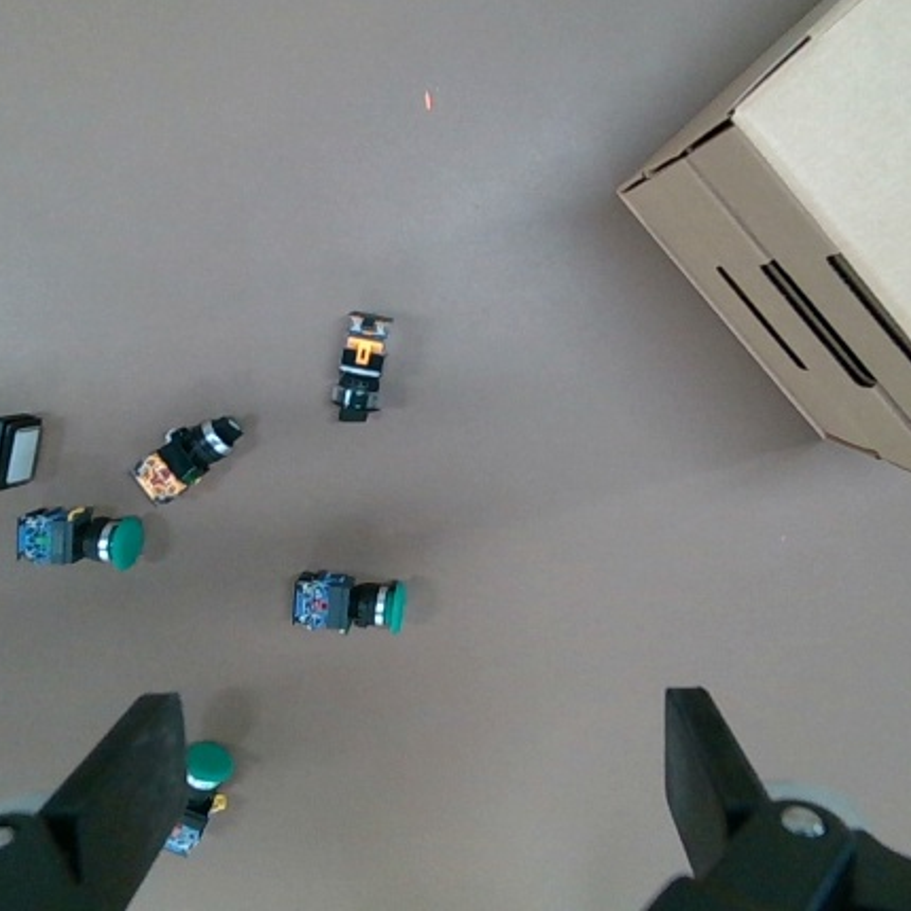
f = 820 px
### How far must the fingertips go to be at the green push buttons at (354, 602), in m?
0.444 m

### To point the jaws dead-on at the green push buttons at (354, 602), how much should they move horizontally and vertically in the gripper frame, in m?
left: 0.076 m and down: 0.132 m

